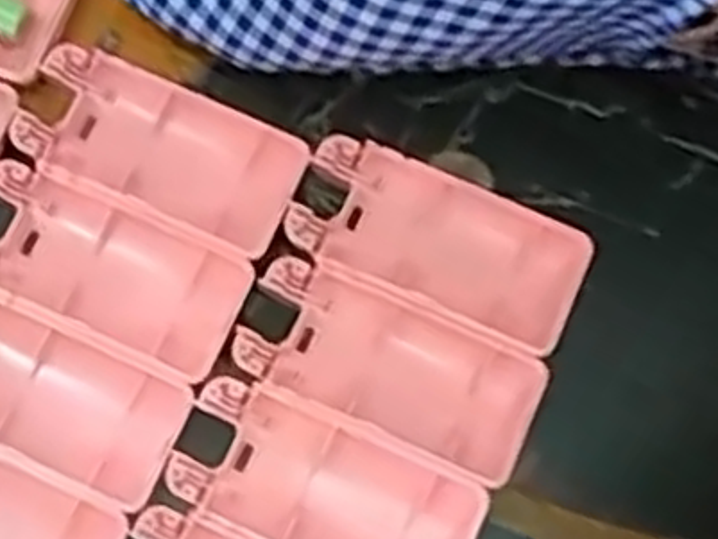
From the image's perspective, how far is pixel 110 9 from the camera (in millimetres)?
395

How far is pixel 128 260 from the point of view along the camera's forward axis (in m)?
0.369

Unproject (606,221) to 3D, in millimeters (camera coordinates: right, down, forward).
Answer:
(82, -16, 403)

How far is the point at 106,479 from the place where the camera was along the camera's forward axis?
13.55 inches

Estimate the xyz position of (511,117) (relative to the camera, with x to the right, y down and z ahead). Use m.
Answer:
(0.051, -0.052, 0.410)

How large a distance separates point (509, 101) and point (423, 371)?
10.2cm

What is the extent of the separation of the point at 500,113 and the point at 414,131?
0.031 meters

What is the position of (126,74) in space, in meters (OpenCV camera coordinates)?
(-0.079, -0.066, 0.380)

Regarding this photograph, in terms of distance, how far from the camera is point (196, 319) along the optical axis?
0.363m

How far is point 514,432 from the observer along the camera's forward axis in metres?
0.369

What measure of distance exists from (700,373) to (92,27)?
23.8 cm

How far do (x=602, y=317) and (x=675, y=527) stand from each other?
0.235 ft

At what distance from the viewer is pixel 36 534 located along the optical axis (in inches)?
13.42

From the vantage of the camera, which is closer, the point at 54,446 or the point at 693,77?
the point at 54,446

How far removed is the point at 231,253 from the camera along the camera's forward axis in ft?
1.210

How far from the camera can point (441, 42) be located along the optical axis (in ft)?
1.108

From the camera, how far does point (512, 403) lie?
1.231 feet

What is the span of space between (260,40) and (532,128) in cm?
10.6

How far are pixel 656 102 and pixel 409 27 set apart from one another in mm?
119
